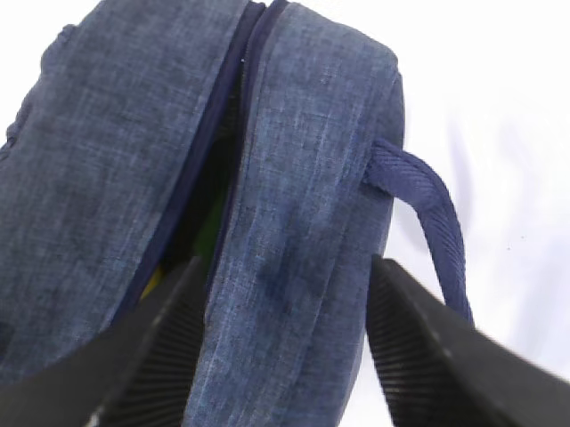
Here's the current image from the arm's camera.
Query: Please report how much more distance separates the camera from pixel 492,326 than from pixel 371,283.
Result: 17.9 cm.
Query: Is the camera closer to pixel 134,316 than to pixel 202,318?
Result: Yes.
Query: Which one's further back, pixel 476,200 or pixel 94,374?
Result: Pixel 476,200.
Query: How far is pixel 492,326 to pixel 371,283?
Result: 22.2 cm.
Query: How far off is pixel 388,267 from whoever took this picture?
Result: 11.0 cm.
